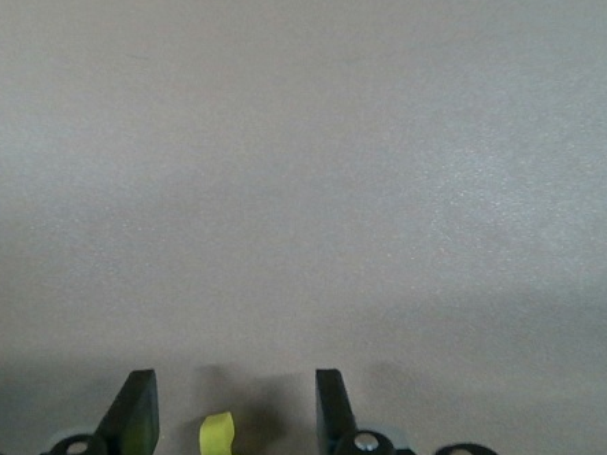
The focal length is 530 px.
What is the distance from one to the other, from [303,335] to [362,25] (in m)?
0.117

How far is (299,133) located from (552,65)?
9.7 cm

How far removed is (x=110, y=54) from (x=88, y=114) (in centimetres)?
2.5

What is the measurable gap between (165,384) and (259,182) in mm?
79

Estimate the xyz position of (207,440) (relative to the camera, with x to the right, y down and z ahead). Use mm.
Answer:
(-31, 67, 169)

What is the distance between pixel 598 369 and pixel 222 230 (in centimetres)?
13.7

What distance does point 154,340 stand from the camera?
18.7cm

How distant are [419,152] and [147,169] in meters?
0.101

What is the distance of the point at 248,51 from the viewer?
199mm

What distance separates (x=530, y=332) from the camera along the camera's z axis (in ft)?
0.617

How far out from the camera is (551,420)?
0.185 m

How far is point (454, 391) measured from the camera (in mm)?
186

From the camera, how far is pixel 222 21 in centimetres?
20.0

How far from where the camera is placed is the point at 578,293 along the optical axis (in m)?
0.189

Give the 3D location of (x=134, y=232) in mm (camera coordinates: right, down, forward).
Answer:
(-62, 2, 191)

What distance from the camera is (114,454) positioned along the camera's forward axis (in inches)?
4.70

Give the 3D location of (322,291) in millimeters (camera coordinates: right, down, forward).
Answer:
(6, 22, 189)

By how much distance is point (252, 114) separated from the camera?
0.644 feet
